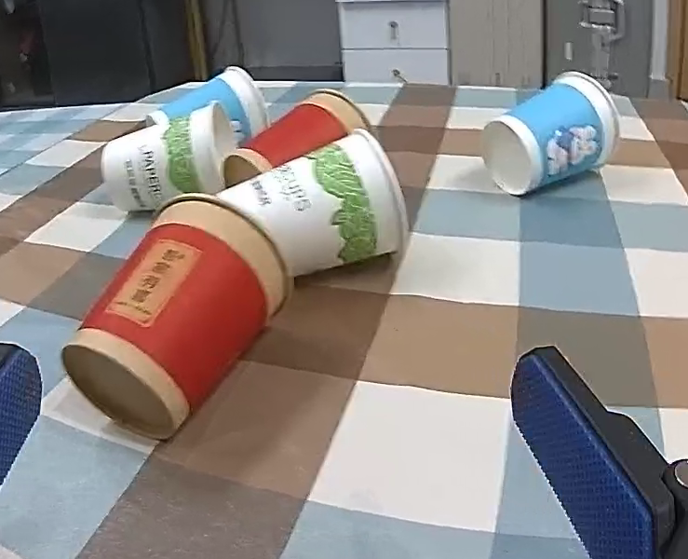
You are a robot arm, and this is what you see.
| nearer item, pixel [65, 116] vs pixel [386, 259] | pixel [386, 259] |
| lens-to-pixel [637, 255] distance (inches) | 12.0 |
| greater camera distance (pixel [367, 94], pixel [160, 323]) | pixel [367, 94] |
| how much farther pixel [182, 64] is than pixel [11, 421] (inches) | 76.0 |
